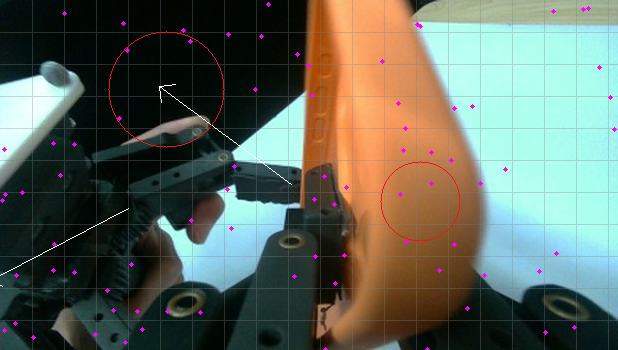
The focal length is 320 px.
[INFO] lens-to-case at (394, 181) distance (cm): 5
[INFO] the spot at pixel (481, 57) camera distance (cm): 35
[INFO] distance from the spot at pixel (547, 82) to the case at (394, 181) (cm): 32
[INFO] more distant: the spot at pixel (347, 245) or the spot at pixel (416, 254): spot at pixel (347, 245)
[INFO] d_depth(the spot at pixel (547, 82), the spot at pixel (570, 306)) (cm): 23
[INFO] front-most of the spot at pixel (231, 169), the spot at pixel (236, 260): spot at pixel (231, 169)
